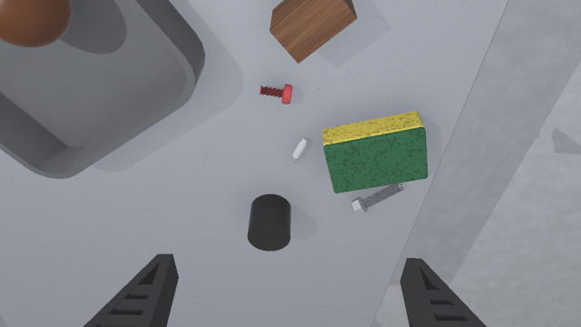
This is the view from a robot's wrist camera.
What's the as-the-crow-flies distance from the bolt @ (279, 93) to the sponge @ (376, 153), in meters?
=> 0.112 m
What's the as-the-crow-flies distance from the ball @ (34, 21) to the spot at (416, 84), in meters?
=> 0.325 m
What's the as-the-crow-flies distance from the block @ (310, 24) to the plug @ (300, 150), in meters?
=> 0.157 m
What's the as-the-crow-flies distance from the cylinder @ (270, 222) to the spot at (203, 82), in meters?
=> 0.168 m
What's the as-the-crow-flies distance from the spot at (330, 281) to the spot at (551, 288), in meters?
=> 1.692 m
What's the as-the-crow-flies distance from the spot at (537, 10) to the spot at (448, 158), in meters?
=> 0.503 m
